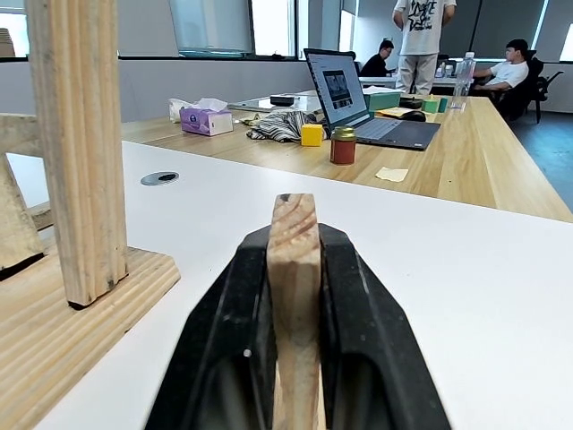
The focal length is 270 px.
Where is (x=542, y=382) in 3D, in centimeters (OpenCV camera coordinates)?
(13.9, 8.6, 14.7)

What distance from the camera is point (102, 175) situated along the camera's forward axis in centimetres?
14.6

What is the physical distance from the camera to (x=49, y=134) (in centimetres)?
12.7

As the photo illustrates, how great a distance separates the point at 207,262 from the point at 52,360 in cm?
11.4

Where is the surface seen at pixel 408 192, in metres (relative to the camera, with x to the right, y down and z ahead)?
(0.167, -0.048, 0.385)

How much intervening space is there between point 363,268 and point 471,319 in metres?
0.167

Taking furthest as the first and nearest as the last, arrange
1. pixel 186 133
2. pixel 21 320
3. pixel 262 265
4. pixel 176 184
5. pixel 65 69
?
pixel 186 133
pixel 176 184
pixel 21 320
pixel 65 69
pixel 262 265

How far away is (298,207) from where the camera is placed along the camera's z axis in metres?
0.086

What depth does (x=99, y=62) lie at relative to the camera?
0.125 metres

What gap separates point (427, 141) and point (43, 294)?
0.666 metres

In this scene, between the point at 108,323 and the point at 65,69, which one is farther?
the point at 108,323

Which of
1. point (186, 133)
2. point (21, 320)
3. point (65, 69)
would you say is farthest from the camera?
point (186, 133)

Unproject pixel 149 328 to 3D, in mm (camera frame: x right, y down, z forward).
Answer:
(-91, 66, 176)

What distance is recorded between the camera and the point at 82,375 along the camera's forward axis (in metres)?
0.152

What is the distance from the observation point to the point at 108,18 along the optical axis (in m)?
0.123

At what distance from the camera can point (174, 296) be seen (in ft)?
0.655

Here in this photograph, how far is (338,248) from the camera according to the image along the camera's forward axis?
71mm

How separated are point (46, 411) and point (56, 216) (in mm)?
99

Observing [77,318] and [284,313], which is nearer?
[284,313]

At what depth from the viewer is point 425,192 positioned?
15.06 inches

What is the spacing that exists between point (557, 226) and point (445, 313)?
19.7 centimetres

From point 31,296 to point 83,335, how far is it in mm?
58

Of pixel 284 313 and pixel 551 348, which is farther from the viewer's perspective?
pixel 551 348
